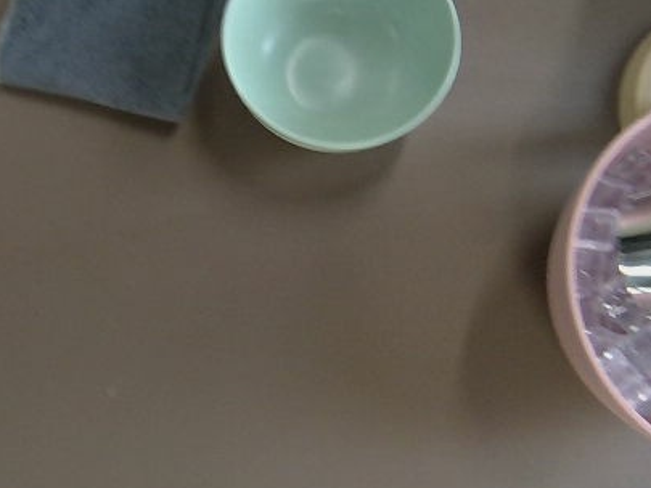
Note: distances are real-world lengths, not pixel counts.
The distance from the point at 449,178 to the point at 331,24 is 4.5 in.
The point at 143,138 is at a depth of 16.7 in.
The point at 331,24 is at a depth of 17.2 in.
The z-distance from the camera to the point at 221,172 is 17.0 in.
